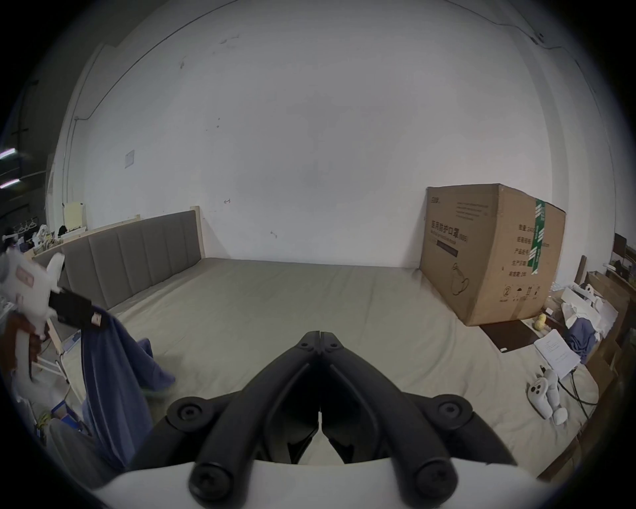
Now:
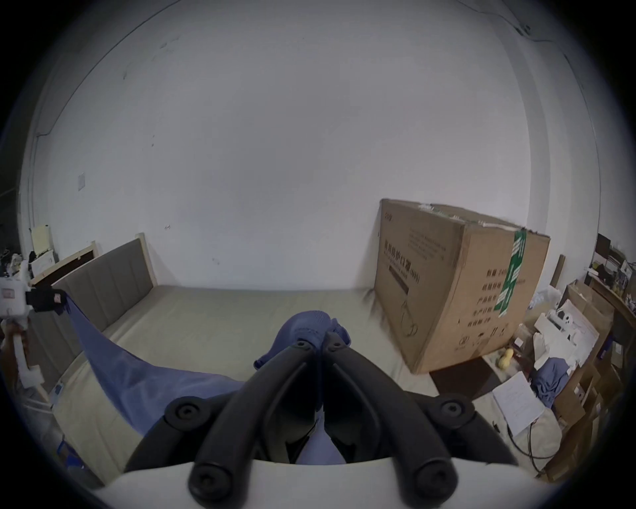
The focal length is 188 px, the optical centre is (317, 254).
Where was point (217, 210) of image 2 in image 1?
[281, 187]
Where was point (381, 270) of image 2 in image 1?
[428, 248]
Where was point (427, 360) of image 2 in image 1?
[478, 309]
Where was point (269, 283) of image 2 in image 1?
[323, 258]
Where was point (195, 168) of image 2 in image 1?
[262, 148]
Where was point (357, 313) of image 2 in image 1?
[408, 283]
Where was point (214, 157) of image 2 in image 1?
[282, 141]
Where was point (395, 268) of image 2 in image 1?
[443, 240]
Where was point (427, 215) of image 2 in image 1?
[471, 186]
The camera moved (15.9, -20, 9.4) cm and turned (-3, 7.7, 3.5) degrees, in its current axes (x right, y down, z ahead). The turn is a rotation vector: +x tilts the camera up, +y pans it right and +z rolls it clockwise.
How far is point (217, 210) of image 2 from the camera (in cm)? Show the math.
In image 1: (281, 187)
Lens distortion: too large to triangulate
Depth ≈ 90.6 cm
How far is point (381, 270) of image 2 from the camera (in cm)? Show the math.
In image 1: (428, 248)
Lens distortion: too large to triangulate
Depth ≈ 92.4 cm
